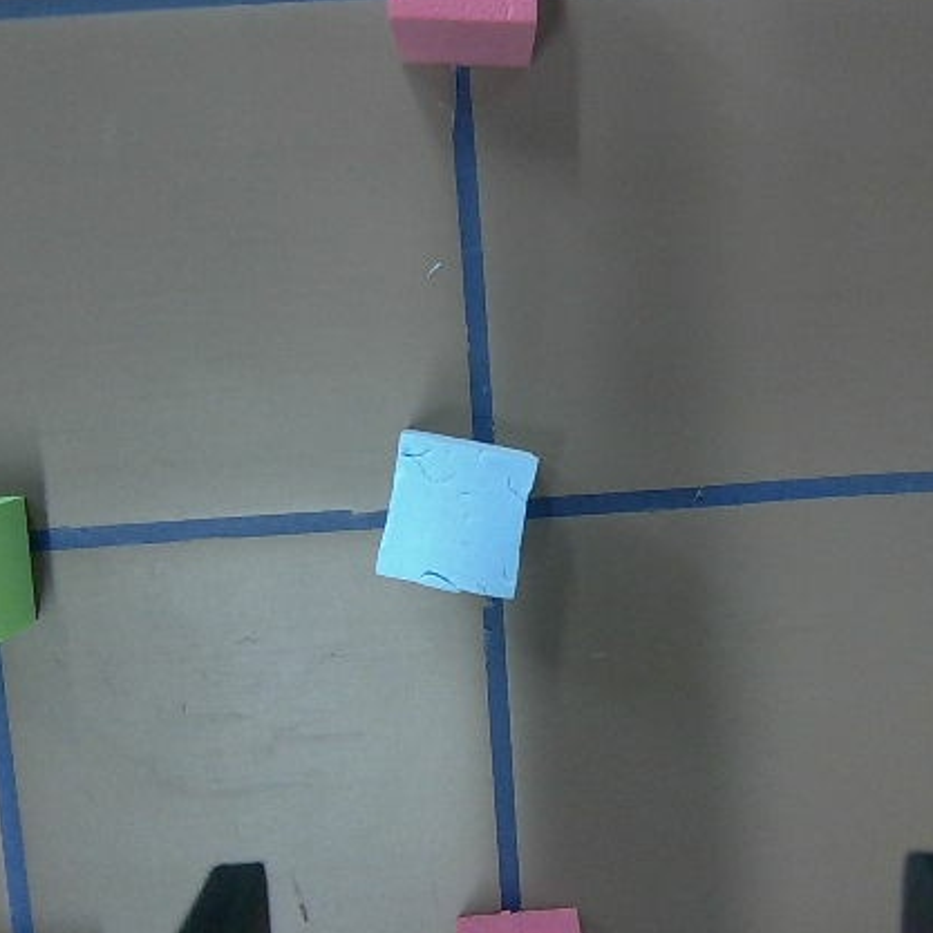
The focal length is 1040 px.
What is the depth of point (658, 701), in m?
0.506
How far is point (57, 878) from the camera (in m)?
0.508
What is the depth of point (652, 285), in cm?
48.2
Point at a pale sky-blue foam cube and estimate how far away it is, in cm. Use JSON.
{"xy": [459, 491], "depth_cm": 43.0}
